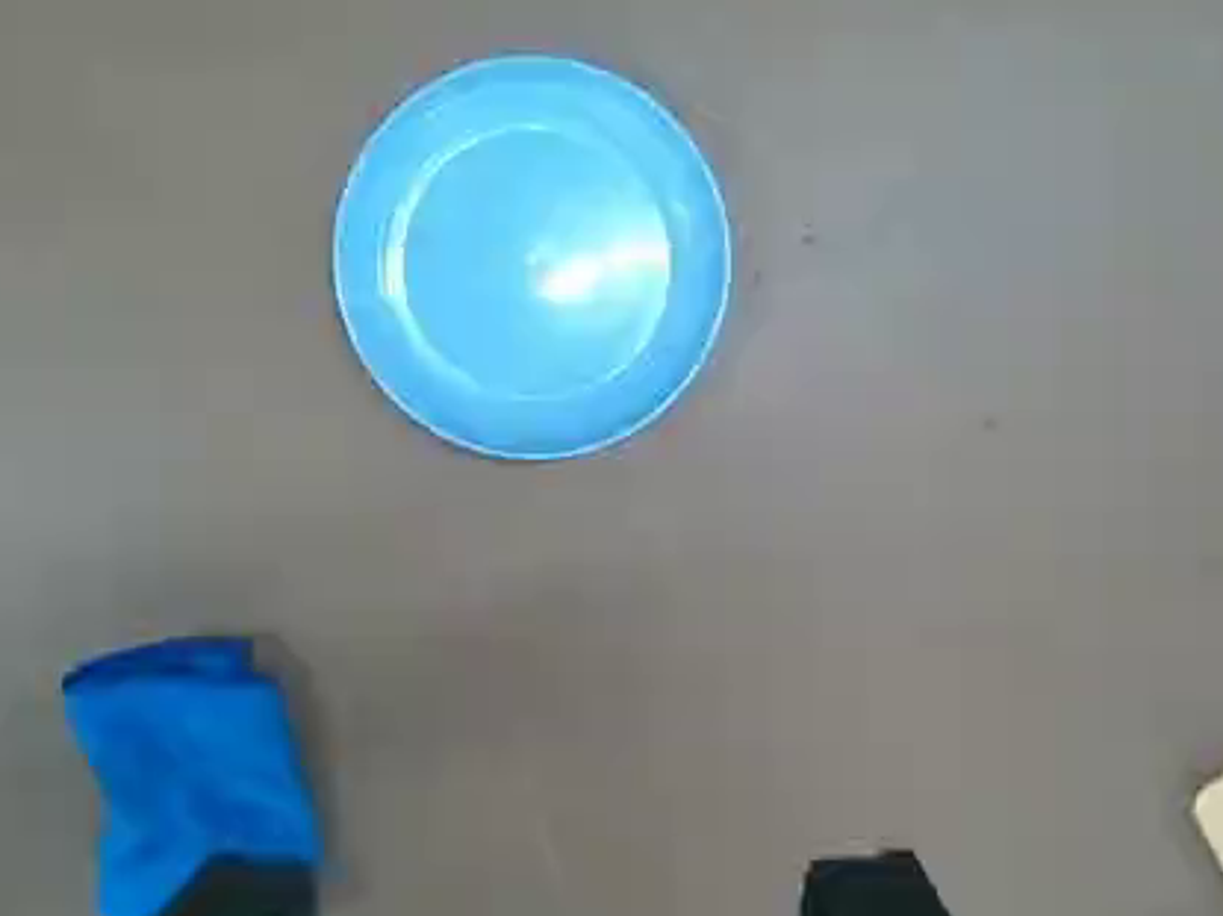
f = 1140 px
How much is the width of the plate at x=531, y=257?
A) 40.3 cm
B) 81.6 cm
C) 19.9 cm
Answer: C
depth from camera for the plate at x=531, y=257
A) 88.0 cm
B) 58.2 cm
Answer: B
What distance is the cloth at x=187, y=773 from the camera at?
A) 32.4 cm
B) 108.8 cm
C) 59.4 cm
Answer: C
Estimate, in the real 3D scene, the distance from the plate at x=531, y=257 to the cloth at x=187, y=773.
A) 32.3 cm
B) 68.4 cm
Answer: A
